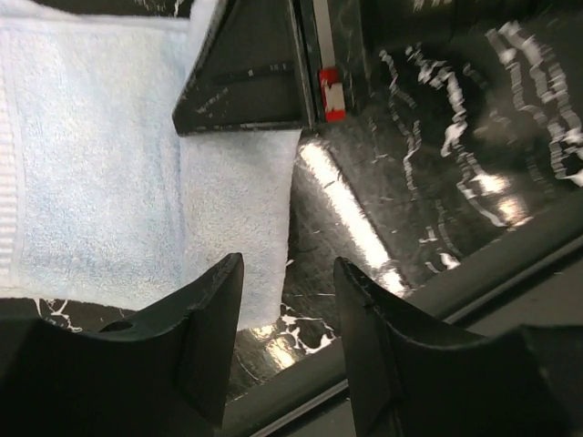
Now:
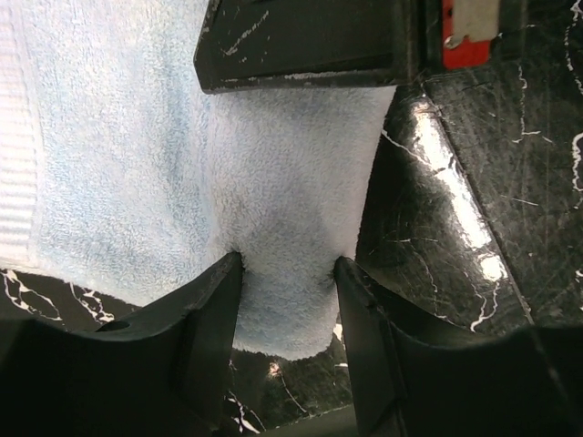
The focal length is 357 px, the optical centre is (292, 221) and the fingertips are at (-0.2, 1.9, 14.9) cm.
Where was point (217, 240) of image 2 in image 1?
[188, 243]
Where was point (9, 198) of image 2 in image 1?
out of view
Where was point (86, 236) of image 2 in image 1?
[65, 254]
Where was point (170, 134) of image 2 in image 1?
[145, 167]
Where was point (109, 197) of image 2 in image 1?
[88, 220]
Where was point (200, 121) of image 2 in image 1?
[170, 156]
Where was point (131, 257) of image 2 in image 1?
[109, 266]
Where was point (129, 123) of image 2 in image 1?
[111, 160]
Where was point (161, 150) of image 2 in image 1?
[139, 179]
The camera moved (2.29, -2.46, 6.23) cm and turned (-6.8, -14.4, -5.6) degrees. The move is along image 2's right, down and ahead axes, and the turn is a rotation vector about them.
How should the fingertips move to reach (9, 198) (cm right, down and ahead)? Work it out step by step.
Match in image 1: out of view, so can't triangulate
Estimated depth ~ 17.5 cm
Right of the camera ~ -14.1 cm
Down from the camera ~ -1.2 cm
From the fingertips = (right, down, depth) - fingertips = (-14.1, -1.2, 17.5) - (-0.2, 1.9, 14.9) = (-13.9, -3.1, 2.6) cm
Between the fingers? no
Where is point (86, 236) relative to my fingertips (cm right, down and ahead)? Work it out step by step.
Match in image 1: (65, 254)
Lens distortion: small
Corrected for the turn = (65, 254) rotated by (6.8, 14.4, 5.6) degrees = (176, 194)
Parallax in x = 176 - 86 = 90 px
Pixels from centre = 176 - 292 = -116 px
Depth = (focal length * move right - pixels from centre * move ahead) / parallax = (357 * 2.29 - (-116) * 6.23) / 90 = (817.53 - (-722.68)) / 90 = 1540.21 / 90 = 17.1 cm
Right of the camera = (x - centre x) * depth / focal length = (86 - 292) * 17.1 / 357 = -9.9 cm
Down from the camera = (y - centre y) * depth / focal length = (236 - 221) * 17.1 / 357 = 0.7 cm
From the fingertips = (right, down, depth) - fingertips = (-9.9, 0.7, 17.1) - (-0.2, 1.9, 14.9) = (-9.7, -1.2, 2.2) cm
Between the fingers? no
